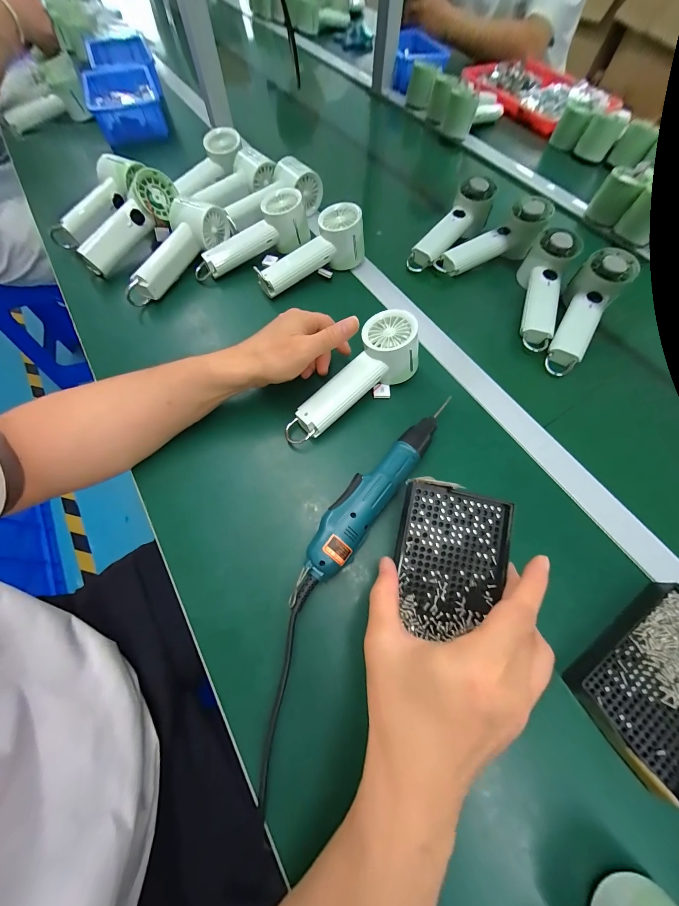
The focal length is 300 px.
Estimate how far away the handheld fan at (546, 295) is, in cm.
43.7
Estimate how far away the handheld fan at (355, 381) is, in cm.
36.3
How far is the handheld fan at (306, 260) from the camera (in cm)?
45.9
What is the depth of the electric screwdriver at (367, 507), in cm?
31.5
